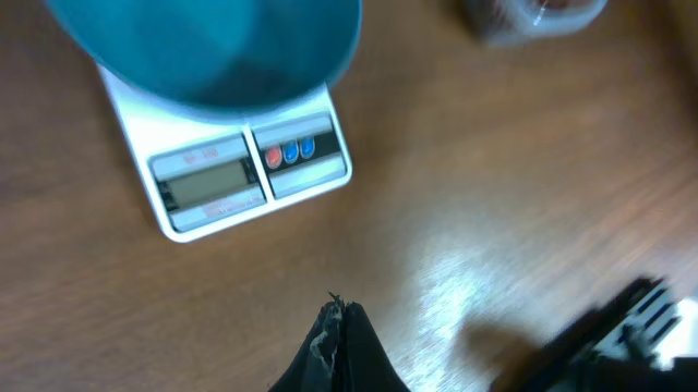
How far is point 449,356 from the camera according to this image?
334mm

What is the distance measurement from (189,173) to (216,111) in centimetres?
8.3

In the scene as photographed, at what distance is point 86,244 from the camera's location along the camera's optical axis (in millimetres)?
234

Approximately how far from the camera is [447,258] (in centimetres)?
35.0

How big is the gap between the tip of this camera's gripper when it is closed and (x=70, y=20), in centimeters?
19.0

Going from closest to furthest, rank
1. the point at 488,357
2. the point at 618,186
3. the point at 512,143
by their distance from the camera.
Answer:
the point at 488,357 < the point at 512,143 < the point at 618,186

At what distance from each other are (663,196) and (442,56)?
426 millimetres

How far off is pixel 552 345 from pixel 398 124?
0.978 ft

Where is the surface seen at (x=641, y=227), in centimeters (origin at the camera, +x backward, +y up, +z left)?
(-49.3, -4.3, -41.1)

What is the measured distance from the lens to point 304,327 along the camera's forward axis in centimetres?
28.4

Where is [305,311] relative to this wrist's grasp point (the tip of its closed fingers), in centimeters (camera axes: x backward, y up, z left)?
(-19.1, -6.0, 3.4)

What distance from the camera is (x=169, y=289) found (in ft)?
0.818

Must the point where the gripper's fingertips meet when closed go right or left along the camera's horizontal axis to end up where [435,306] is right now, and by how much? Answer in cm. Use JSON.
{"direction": "right", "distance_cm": 8.3}

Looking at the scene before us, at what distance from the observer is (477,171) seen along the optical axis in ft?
1.258

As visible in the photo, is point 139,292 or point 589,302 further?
point 589,302

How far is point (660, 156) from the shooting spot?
0.543m

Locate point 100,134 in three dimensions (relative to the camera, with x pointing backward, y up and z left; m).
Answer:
(-0.247, 0.044, 0.175)

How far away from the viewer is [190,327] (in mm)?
251

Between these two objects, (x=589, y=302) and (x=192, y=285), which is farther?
(x=589, y=302)

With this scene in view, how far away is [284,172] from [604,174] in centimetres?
44.5

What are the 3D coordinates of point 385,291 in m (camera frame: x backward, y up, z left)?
(-0.317, -0.085, -0.032)

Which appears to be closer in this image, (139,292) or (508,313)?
(139,292)

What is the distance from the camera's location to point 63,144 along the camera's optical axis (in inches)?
9.34

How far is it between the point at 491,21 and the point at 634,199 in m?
0.338

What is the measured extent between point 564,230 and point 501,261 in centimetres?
11.4

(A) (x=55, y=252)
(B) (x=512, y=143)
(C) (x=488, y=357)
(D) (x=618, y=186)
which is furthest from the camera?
(D) (x=618, y=186)

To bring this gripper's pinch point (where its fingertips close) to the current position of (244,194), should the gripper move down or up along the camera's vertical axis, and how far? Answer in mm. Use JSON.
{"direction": "up", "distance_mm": 35}
